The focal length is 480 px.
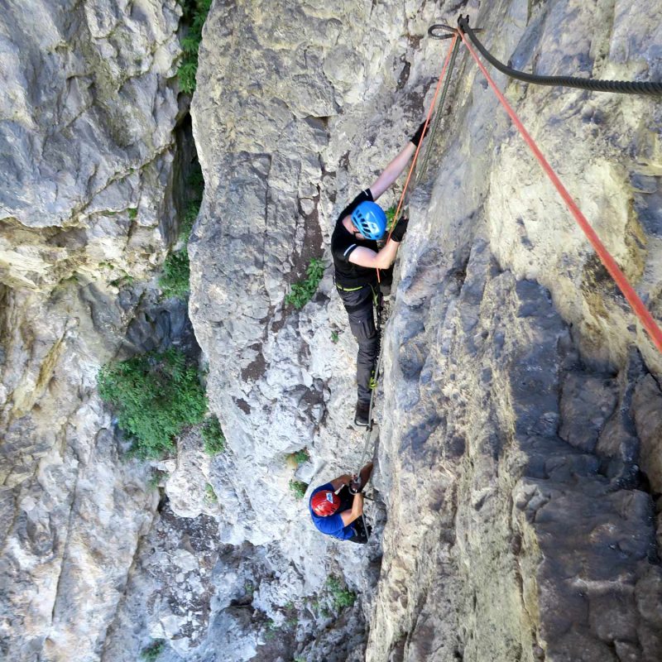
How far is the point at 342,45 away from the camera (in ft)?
20.0

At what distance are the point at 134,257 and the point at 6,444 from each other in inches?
169

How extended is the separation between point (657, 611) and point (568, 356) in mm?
1348

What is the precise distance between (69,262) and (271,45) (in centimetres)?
482

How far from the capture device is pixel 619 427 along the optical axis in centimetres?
241

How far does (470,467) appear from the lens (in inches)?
124

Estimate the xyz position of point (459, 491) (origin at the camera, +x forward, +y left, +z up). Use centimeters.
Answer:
(331, -89, -110)

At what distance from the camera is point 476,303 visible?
3566 millimetres

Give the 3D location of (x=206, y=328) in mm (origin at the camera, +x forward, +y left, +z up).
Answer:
(7582, 1967, 46)

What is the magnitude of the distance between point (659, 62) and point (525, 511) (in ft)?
7.30

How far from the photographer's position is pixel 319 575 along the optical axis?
845cm

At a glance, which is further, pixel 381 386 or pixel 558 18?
pixel 381 386

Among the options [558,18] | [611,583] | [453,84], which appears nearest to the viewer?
[611,583]

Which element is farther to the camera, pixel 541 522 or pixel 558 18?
pixel 558 18

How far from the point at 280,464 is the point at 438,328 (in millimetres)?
4988

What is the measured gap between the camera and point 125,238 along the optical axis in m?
8.02

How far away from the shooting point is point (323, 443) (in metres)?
7.23

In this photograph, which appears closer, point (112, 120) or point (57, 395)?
point (112, 120)

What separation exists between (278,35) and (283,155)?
57.8 inches

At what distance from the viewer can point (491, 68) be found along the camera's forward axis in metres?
3.95

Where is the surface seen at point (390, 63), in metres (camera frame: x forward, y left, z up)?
(5.96, -0.74, 3.32)

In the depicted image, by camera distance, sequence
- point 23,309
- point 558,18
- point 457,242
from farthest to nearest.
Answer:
point 23,309 > point 457,242 > point 558,18

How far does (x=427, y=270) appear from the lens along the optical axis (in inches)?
171
